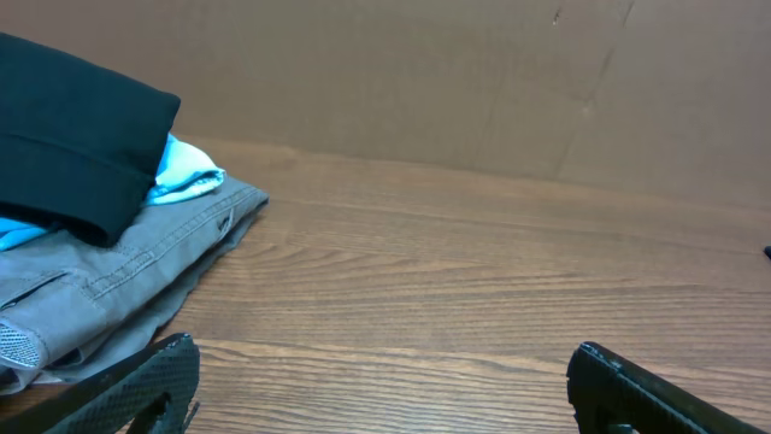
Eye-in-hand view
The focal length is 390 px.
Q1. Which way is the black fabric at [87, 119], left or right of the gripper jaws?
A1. left

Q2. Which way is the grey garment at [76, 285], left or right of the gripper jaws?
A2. left

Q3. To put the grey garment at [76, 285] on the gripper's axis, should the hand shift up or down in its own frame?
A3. down

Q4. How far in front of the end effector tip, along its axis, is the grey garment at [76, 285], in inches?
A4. around 4.2 inches

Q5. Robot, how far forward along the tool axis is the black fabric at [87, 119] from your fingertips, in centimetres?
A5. around 21.5 centimetres

